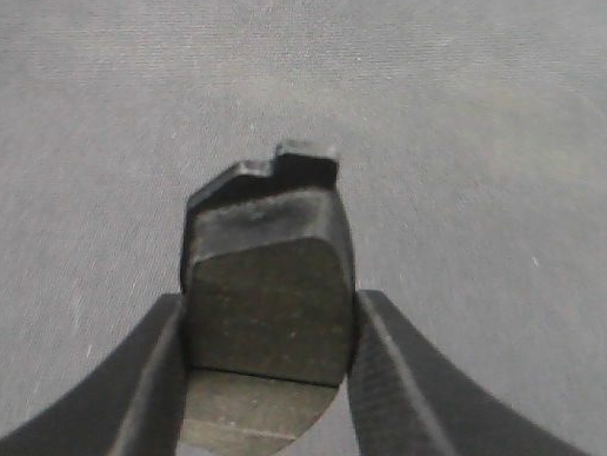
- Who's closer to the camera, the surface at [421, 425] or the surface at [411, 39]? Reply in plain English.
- Of the surface at [421, 425] and the surface at [411, 39], the camera is closer to the surface at [421, 425].
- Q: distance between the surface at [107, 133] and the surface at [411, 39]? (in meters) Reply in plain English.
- The segment joining the surface at [107, 133] and the surface at [411, 39] has a length of 0.188 m.
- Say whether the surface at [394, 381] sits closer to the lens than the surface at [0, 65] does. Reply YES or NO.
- YES.
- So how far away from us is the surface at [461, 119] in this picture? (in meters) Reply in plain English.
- Measured from the camera, the surface at [461, 119] is 0.335 m away.
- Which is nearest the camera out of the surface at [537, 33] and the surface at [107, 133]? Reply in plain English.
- In the depth comparison of the surface at [537, 33] and the surface at [107, 133], the closer one is the surface at [107, 133].
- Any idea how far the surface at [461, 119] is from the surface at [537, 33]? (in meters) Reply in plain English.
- The real-world distance between the surface at [461, 119] and the surface at [537, 33] is approximately 0.081 m.
